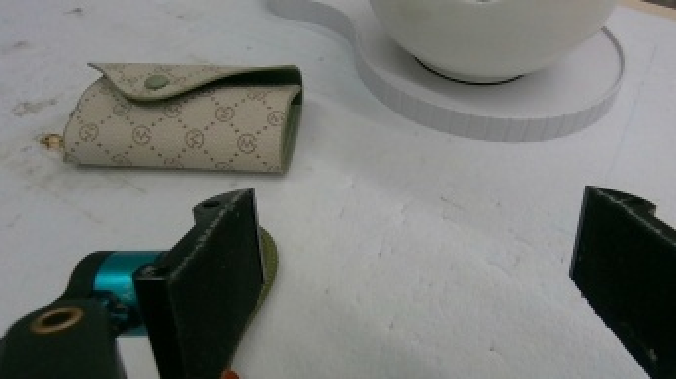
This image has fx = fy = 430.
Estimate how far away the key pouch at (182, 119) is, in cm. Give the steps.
Real span ≈ 4.6 cm
Endpoints: (182, 167), (183, 66)
Span in pixels = √((183 - 182)² + (167 - 66)²) = 101 px
Distance from the camera = focal length · real span / span in pixels = 430 · 4.6 / 101 = 19.6 cm
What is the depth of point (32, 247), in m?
0.177
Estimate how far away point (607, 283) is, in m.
0.099
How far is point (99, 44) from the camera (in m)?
0.278
